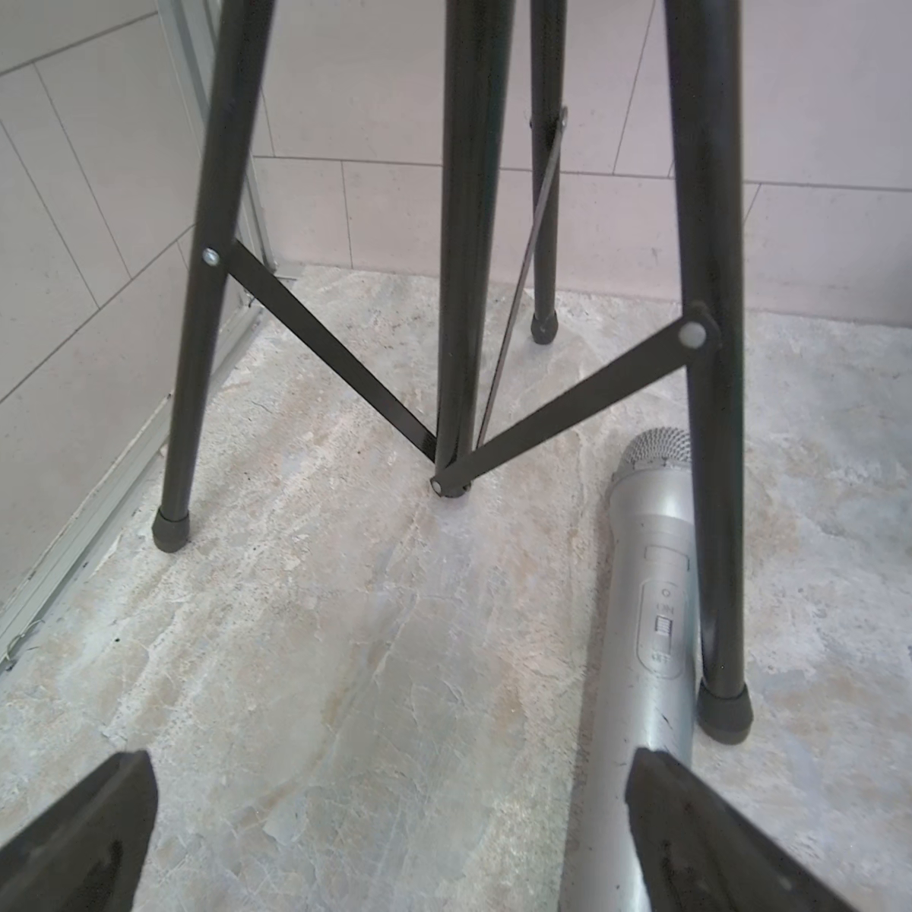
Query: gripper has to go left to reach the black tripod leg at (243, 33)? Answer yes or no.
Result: Yes.
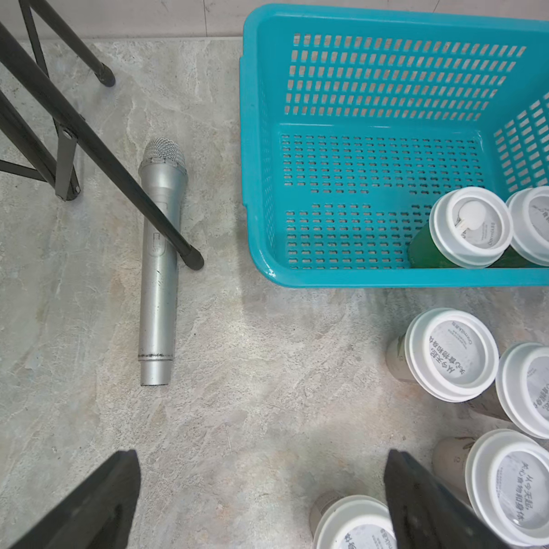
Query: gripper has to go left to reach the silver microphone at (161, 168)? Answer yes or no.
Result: Yes.
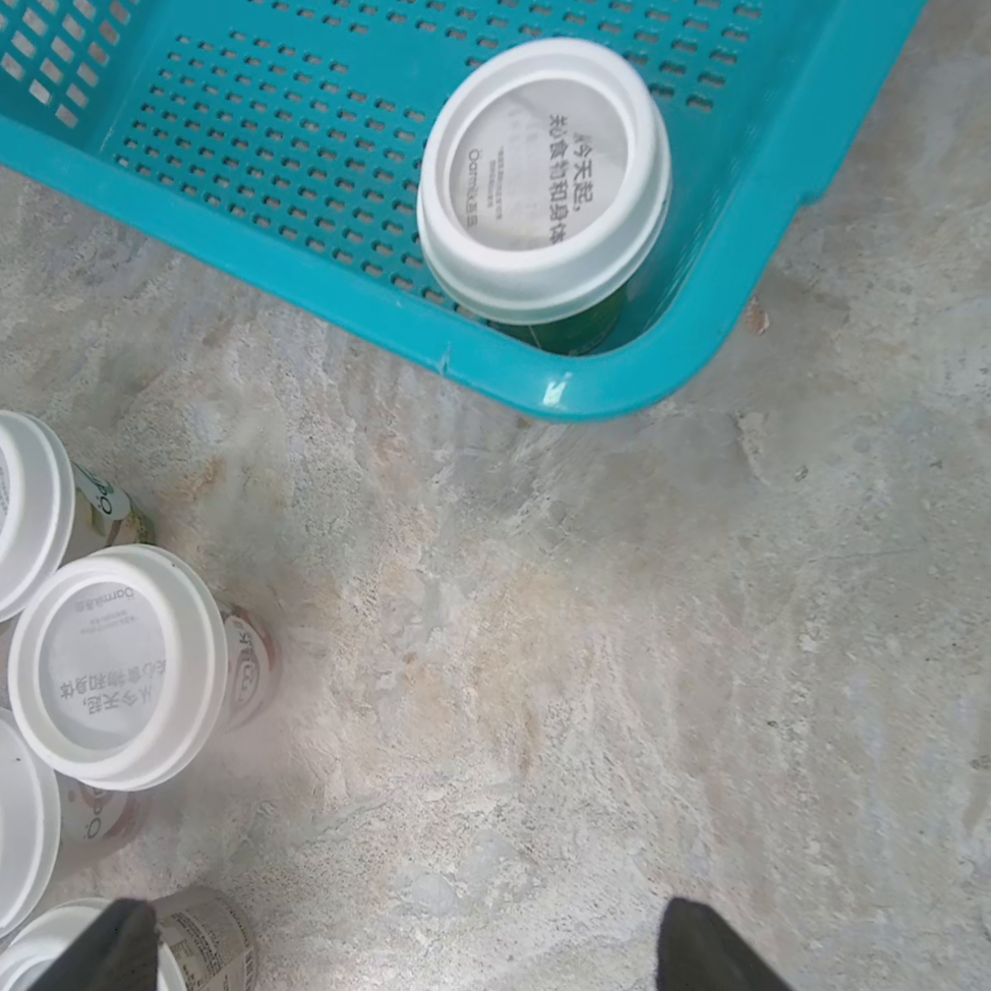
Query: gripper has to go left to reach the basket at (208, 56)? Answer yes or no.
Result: Yes.
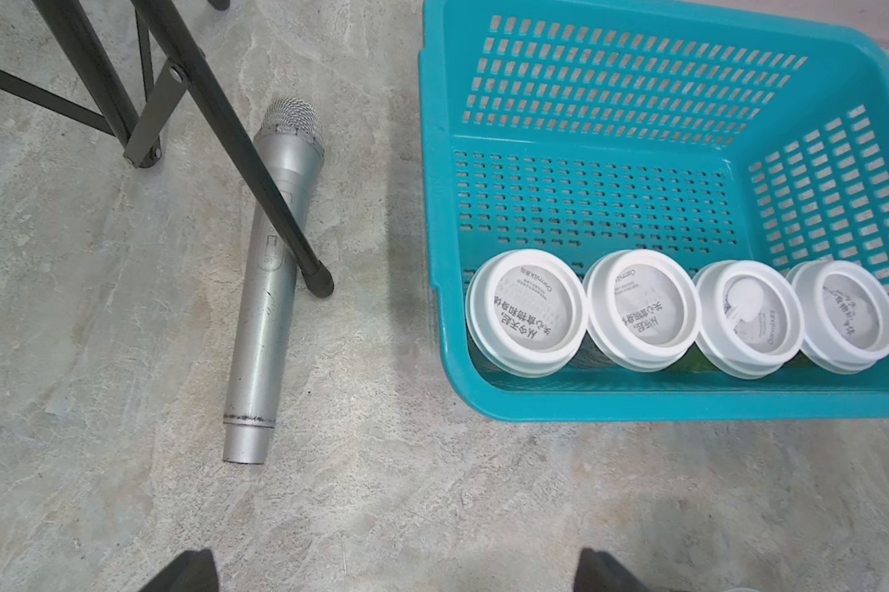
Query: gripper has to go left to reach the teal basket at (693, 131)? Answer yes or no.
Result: No.
